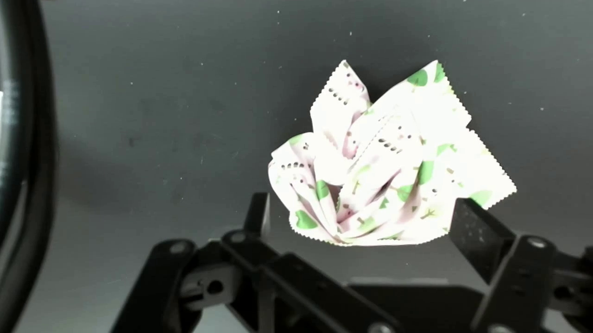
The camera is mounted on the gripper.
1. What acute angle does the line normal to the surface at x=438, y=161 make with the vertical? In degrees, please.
44 degrees
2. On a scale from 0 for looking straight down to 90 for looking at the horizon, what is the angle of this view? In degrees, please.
27 degrees
